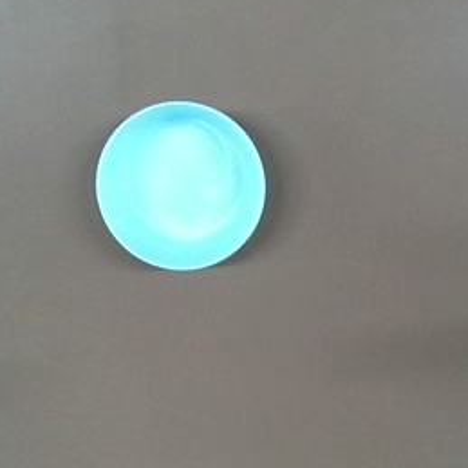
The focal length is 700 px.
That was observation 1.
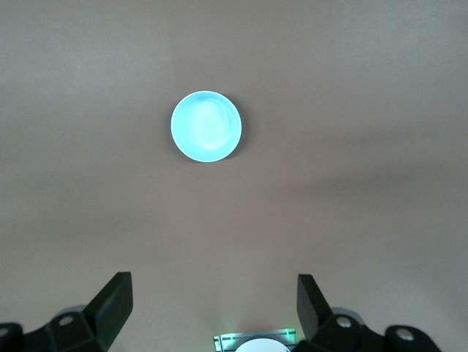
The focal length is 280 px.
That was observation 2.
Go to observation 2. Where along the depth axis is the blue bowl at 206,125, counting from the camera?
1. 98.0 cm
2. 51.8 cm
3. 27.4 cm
2

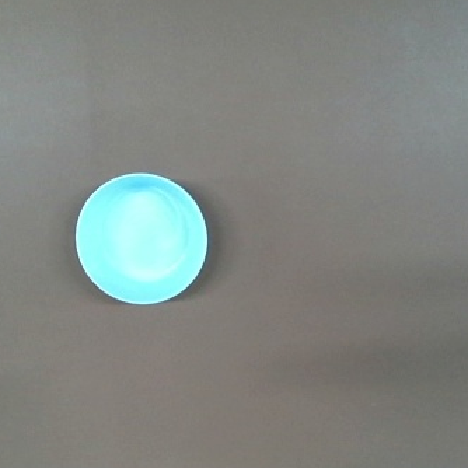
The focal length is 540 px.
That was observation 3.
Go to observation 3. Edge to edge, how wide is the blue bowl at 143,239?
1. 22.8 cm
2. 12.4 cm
2

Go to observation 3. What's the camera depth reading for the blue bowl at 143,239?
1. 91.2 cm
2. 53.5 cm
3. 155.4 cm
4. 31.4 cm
2

